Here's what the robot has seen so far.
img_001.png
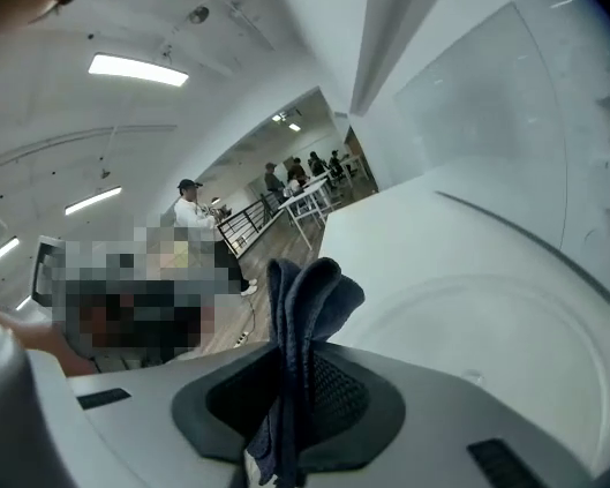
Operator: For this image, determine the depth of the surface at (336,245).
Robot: 43.8 centimeters
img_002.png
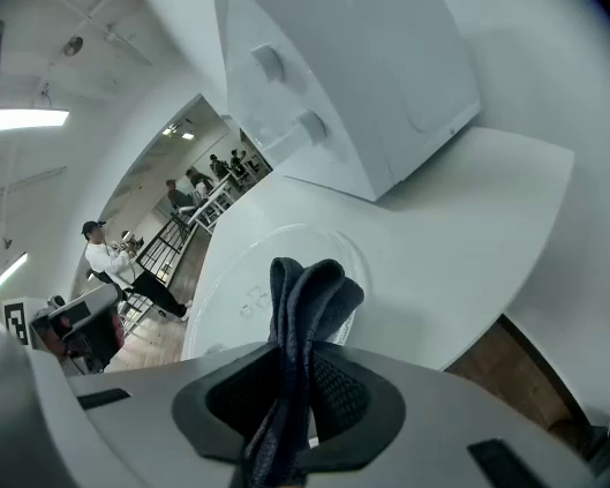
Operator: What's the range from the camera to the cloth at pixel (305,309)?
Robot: 9.6 centimeters
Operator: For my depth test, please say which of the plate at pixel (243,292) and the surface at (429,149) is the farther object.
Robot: the plate at pixel (243,292)
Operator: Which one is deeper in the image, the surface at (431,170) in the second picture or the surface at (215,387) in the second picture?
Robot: the surface at (431,170) in the second picture
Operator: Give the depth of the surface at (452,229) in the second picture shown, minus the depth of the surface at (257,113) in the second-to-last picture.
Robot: -258.5 centimeters
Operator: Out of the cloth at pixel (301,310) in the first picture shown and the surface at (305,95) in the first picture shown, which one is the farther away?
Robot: the surface at (305,95) in the first picture shown
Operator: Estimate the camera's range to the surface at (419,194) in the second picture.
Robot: 18.6 centimeters
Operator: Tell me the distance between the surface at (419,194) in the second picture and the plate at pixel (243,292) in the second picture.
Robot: 27.1 centimeters
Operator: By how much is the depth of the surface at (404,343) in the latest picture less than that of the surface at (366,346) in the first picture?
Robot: 6.5 centimeters
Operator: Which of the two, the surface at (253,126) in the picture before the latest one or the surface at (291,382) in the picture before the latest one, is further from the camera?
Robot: the surface at (253,126) in the picture before the latest one
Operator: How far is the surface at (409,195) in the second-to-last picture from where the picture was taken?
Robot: 47.5 centimeters
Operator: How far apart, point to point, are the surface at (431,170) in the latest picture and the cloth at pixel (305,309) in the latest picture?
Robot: 24.1 centimeters
